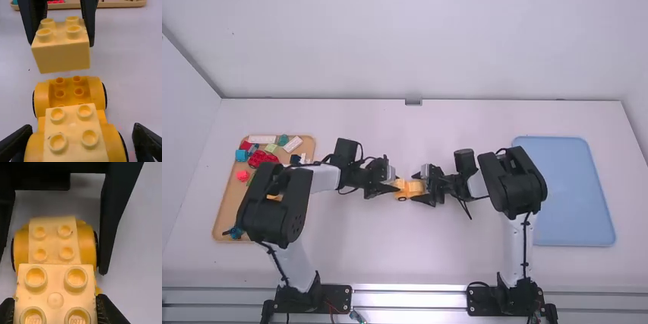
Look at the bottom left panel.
Along the viewing direction, how far away is the pale yellow block at (55, 317)?
0.085 m

What's the range from the camera to pixel (142, 261)?
0.181 m

For the log: distance between pixel (82, 228) and pixel (21, 186)?
0.078 m

